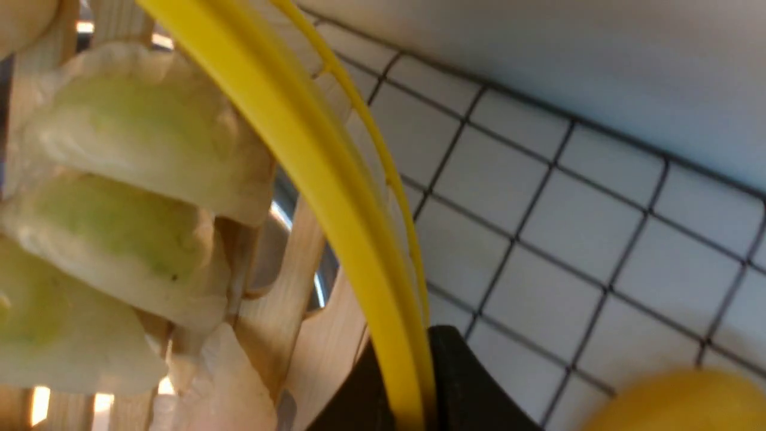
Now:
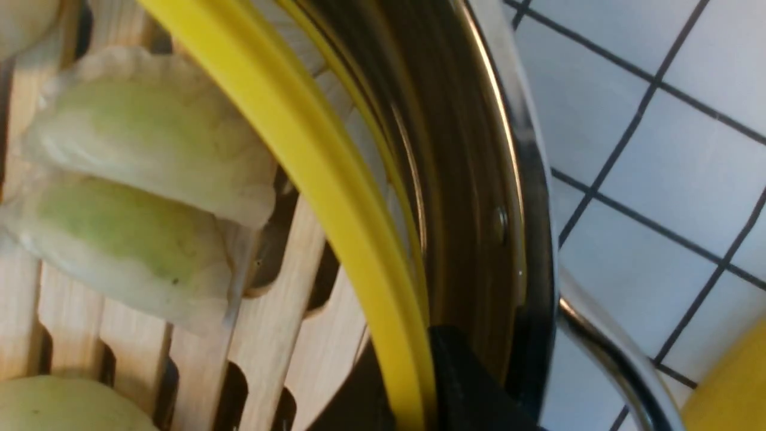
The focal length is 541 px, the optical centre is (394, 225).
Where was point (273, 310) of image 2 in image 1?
moved
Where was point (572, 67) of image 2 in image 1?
[462, 232]
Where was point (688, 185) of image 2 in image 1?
[542, 311]
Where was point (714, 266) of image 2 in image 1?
[565, 369]
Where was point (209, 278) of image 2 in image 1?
moved
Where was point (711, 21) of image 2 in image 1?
[549, 204]
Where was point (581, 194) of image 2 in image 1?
[472, 316]
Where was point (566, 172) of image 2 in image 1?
[461, 301]
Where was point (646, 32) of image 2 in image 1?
[507, 211]
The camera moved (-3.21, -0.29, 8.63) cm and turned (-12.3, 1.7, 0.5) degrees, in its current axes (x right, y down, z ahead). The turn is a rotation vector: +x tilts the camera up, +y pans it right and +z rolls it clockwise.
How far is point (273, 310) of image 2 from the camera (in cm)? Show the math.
Match in image 1: it moved, so can't triangulate
Estimated depth ≈ 13.1 cm
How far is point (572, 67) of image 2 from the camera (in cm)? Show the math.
Match in image 1: (462, 232)
Lens distortion: small
With the camera's turn undone = (462, 232) rotated by (12.3, -1.7, -0.5) degrees = (446, 114)
Shift in x = 446 - 572 = -126 px
Pixels from centre = 446 - 394 = 52 px
Depth = (focal length * move right - pixels from centre * move ahead) / shift = (541 * (-3.21) - 52 * 8.63) / (-126) = (-1736.61 - 448.76) / (-126) = -2185.37 / (-126) = 17.3 cm
